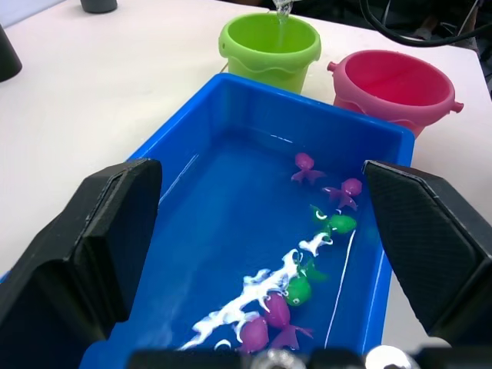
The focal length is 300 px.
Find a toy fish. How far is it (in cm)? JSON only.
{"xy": [352, 186], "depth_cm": 28.1}
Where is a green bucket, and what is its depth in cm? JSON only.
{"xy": [264, 55], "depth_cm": 30.3}
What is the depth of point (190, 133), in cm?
27.6
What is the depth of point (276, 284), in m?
0.225
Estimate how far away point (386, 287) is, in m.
0.168
